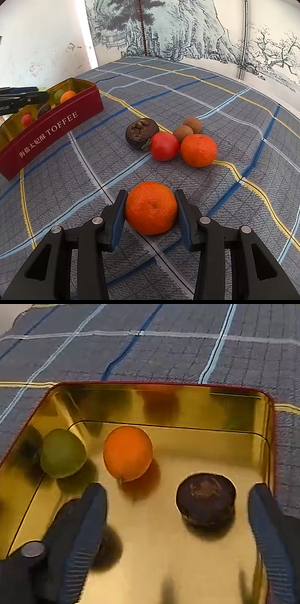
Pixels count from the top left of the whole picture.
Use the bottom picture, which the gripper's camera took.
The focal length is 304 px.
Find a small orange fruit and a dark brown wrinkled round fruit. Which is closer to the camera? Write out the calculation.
Small orange fruit: at (128, 453), depth ≈ 20.2 cm
Dark brown wrinkled round fruit: at (205, 499), depth ≈ 17.6 cm
Depths: 17.6 < 20.2
Closer: dark brown wrinkled round fruit
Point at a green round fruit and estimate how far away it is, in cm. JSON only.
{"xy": [62, 453], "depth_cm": 21.1}
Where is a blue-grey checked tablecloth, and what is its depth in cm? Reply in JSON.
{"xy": [229, 343], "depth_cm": 32.7}
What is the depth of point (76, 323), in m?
0.42
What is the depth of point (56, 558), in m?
0.07
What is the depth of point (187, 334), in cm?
35.2
